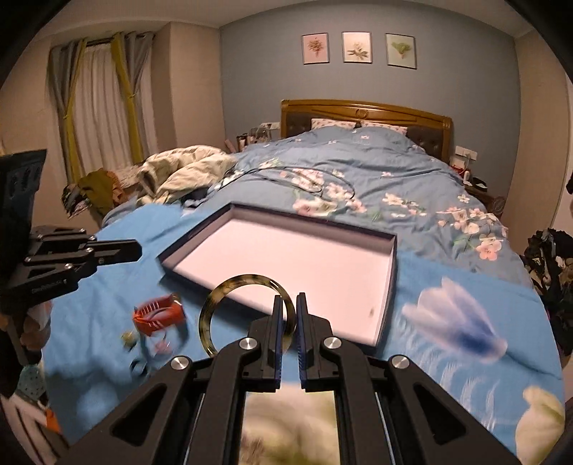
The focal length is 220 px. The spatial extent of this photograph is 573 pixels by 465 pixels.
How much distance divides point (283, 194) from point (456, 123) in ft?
6.89

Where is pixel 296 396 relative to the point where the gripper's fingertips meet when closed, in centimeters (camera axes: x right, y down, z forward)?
(0.7, 9.0, 2.7)

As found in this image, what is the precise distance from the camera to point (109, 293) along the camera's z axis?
0.25 metres

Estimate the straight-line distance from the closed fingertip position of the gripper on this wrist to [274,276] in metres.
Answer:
0.15

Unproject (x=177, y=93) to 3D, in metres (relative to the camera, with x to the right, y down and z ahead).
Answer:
(-1.250, -1.756, 1.800)

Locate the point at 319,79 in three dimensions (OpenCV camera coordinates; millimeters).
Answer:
(335, -1795, 1817)

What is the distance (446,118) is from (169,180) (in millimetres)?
2305

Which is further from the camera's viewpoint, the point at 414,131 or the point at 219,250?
the point at 414,131

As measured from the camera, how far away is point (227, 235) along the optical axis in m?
0.37

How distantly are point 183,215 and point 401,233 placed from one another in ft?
1.89

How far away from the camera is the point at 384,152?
1268 millimetres

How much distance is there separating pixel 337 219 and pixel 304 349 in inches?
22.60

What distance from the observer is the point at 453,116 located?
137.1 centimetres

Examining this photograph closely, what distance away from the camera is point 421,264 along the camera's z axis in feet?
0.93

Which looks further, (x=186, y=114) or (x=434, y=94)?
(x=186, y=114)

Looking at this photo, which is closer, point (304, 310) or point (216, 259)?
point (304, 310)

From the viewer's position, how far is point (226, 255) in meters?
0.32

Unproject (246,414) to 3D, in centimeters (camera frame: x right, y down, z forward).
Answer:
(-3.4, 13.9, 14.3)

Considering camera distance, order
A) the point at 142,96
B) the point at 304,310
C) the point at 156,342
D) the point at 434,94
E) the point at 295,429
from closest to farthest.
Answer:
the point at 304,310 → the point at 295,429 → the point at 156,342 → the point at 434,94 → the point at 142,96

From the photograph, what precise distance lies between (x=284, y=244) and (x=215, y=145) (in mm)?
2853

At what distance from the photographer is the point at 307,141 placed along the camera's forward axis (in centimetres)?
173.2

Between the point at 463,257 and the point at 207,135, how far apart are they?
2.91 metres

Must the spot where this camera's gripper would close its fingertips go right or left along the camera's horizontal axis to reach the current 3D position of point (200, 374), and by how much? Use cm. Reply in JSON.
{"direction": "left", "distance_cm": 3.4}

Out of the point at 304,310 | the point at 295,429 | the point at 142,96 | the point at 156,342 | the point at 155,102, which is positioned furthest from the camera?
the point at 155,102

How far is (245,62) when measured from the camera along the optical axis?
1.99 metres

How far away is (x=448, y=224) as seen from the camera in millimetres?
583

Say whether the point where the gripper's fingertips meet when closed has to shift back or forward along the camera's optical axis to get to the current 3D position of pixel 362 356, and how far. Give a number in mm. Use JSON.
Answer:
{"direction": "back", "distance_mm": 57}
